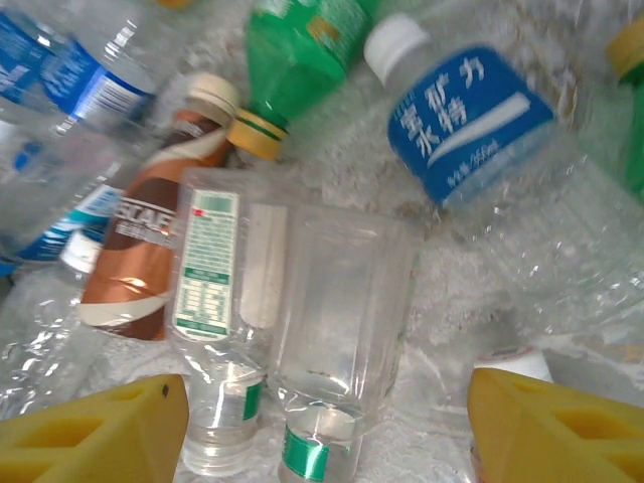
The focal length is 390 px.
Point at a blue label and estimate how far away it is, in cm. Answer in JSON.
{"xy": [473, 106], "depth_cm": 15.6}
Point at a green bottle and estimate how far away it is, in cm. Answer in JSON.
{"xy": [303, 42], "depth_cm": 19.5}
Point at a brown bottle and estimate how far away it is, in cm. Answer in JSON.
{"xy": [124, 301], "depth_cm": 21.2}
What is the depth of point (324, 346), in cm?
17.8
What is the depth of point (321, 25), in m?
0.193
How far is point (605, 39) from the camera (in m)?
0.198
